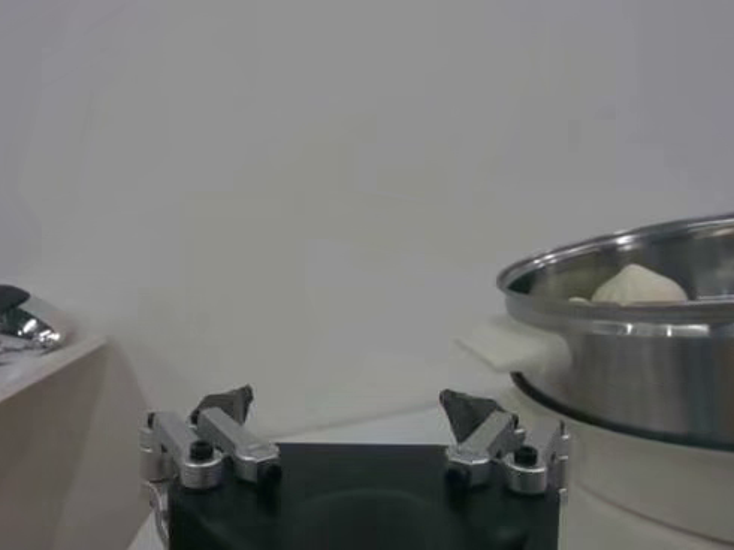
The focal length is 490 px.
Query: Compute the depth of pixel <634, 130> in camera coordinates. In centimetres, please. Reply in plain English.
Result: About 64.7 cm from the camera.
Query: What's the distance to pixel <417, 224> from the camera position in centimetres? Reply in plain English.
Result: Maybe 64.9 cm.
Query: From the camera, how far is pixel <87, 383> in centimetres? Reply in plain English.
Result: It's roughly 66.5 cm from the lens.
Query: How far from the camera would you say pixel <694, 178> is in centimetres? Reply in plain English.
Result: Roughly 65.8 cm.
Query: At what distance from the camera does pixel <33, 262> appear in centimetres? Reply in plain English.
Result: 64.4 cm.
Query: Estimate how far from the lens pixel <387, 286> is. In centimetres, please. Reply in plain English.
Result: Around 65.8 cm.
